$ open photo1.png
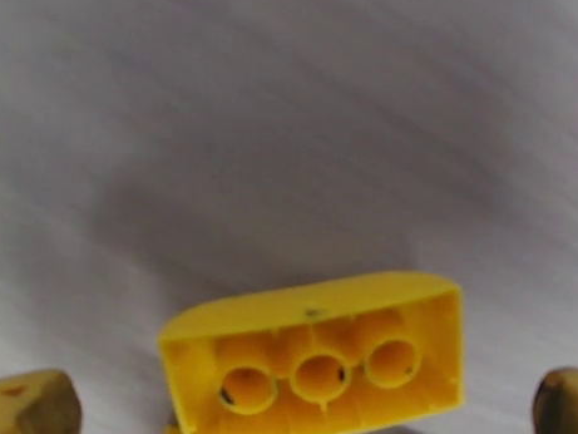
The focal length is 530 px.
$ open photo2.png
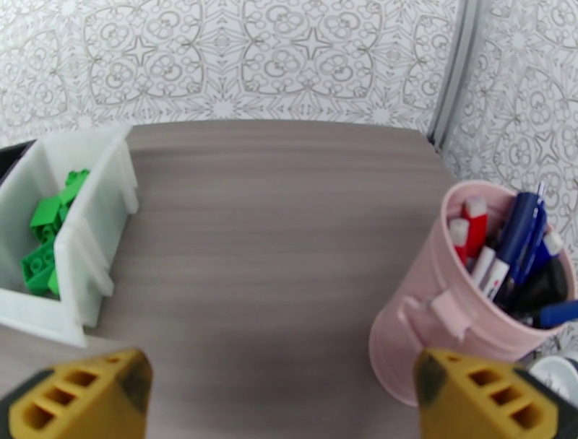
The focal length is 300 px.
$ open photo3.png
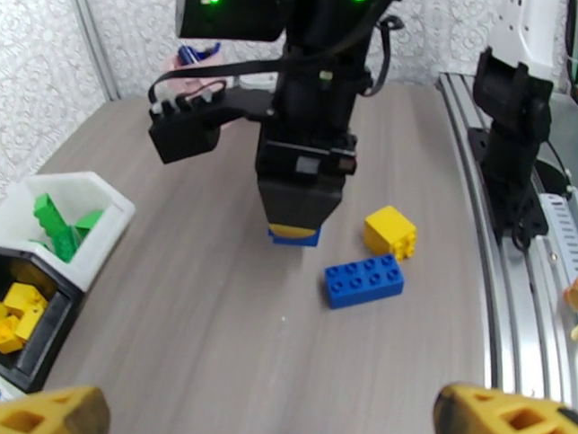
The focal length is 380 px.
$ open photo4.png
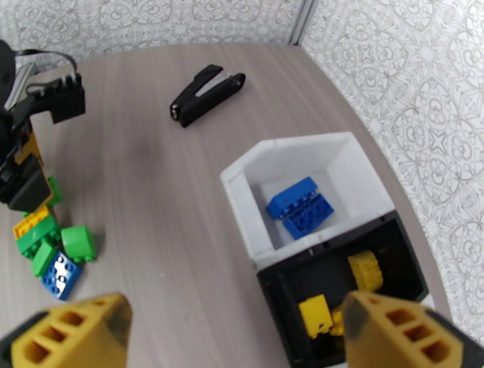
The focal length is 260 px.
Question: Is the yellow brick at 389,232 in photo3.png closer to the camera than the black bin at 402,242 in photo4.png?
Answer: No.

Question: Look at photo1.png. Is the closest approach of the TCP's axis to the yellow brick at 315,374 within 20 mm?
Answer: Yes.

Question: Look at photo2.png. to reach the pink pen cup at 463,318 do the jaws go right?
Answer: Yes.

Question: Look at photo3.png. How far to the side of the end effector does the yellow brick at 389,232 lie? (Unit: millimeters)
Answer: right 109

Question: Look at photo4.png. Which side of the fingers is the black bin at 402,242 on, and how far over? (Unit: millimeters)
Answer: right 194

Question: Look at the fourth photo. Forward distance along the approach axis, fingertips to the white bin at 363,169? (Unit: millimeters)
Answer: 218

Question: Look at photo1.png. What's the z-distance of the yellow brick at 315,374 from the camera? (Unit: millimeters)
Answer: 109

